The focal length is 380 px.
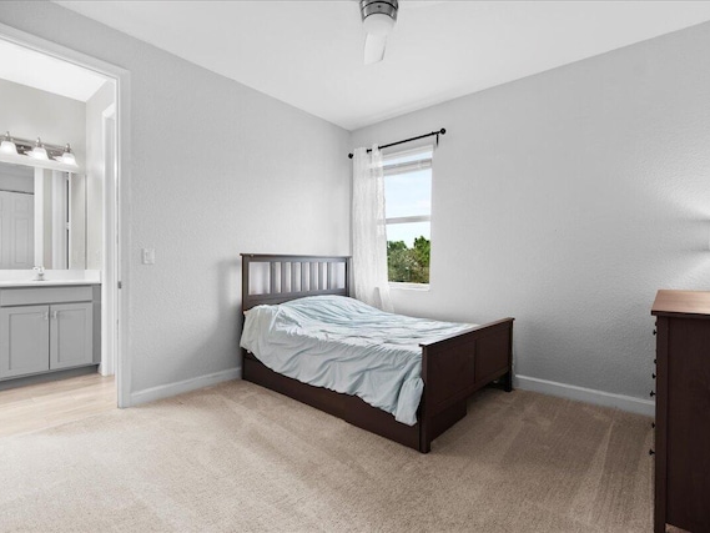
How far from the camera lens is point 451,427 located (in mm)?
2409

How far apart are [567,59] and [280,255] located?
285cm

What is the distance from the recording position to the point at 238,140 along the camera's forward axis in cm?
336

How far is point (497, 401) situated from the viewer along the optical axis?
9.45 feet

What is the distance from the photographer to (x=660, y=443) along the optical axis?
1.37 meters

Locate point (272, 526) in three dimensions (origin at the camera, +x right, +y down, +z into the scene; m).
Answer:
(-0.33, 1.04, 1.51)

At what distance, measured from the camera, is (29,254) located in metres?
3.57

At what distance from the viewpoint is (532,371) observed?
313 centimetres

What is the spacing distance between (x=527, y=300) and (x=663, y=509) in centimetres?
191

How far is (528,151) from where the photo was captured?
3147mm

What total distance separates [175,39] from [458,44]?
2043 millimetres

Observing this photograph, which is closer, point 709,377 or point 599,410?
point 709,377

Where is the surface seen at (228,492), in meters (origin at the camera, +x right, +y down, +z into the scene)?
(-0.58, 1.03, 1.72)

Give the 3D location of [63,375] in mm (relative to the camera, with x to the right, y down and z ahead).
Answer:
(-2677, 995, 3458)

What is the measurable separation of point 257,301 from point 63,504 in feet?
6.49

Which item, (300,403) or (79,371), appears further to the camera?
(79,371)

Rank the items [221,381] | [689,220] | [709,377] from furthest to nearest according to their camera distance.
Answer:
[221,381] > [689,220] > [709,377]

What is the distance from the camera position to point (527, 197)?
124 inches

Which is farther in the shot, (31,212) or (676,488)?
(31,212)

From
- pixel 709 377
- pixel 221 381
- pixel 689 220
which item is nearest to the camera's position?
pixel 709 377

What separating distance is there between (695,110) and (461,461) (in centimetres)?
270

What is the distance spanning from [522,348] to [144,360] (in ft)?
9.83

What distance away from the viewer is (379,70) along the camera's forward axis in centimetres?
309
